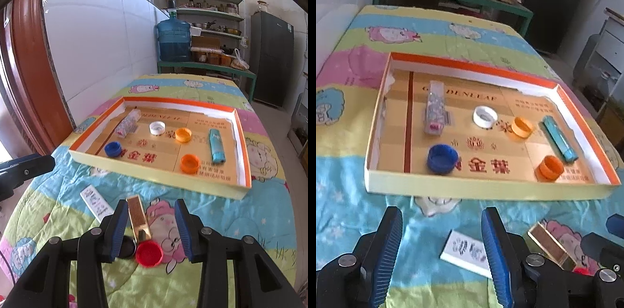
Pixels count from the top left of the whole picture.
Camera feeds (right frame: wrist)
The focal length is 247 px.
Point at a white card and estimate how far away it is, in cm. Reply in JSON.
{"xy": [467, 252], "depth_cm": 18.6}
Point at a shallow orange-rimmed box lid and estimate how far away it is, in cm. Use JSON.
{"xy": [488, 73], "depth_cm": 38.3}
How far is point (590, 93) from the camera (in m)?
1.491
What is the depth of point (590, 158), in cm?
31.4
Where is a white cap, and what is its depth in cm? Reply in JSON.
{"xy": [485, 117], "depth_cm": 32.0}
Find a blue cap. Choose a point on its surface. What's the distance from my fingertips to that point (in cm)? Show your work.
Where the fingertips would meet: pixel (443, 213), depth ≈ 13.1 cm
Blue cap: pixel (442, 158), depth ≈ 24.9 cm
Ahead = object depth - fingertip depth = 24.9 - 13.1 = 11.8 cm
Right of the fingertips ≈ -0.1 cm
Down from the fingertips ≈ -2.6 cm
Distance = √(ahead² + right² + down²) = √(11.8² + (-0.1)² + (-2.6)²) = 12.1 cm
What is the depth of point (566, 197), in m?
0.251
